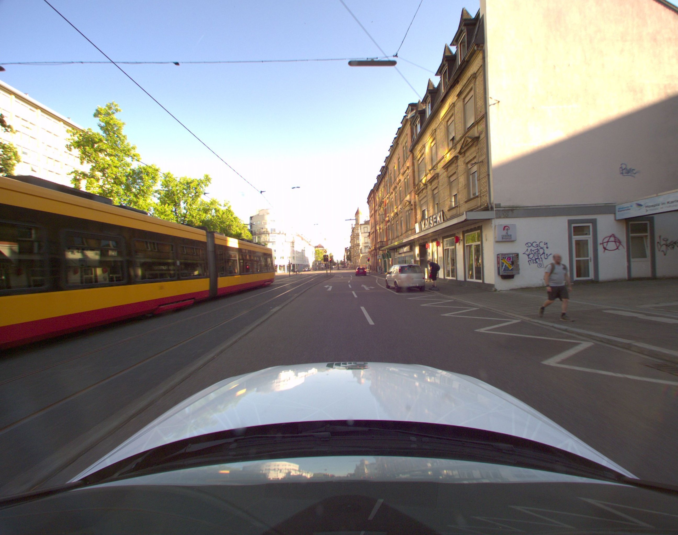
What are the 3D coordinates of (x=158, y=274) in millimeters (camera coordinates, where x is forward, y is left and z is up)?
(8346, 6085, -268)

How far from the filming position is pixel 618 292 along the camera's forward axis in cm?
952

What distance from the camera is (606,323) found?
5.80 m

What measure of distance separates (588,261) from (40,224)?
19760 millimetres

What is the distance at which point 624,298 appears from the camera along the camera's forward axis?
840 cm

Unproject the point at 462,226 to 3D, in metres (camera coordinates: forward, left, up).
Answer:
(15.49, -7.26, 2.38)

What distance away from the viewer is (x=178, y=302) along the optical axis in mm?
9142

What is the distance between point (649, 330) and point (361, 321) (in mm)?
5919

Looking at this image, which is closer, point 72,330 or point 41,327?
point 41,327

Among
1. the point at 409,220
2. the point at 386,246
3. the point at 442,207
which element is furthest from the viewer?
the point at 386,246

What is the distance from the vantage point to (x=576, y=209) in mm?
12555

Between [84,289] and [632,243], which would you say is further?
[632,243]

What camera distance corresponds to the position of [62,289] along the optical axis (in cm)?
531

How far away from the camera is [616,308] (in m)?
7.20

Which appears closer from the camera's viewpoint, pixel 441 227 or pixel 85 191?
pixel 85 191

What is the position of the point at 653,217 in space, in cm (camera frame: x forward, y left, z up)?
(1264, -1544, 237)

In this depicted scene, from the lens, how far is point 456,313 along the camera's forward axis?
7.96 metres

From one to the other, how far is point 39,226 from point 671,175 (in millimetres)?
23925

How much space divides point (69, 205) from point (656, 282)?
20.7 metres

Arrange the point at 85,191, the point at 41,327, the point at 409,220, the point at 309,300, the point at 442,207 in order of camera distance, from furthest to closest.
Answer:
the point at 409,220 > the point at 442,207 > the point at 309,300 > the point at 85,191 > the point at 41,327

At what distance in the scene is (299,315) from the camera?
8028 millimetres

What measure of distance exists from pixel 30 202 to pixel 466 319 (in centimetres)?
999

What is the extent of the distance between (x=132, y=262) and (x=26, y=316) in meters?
2.83
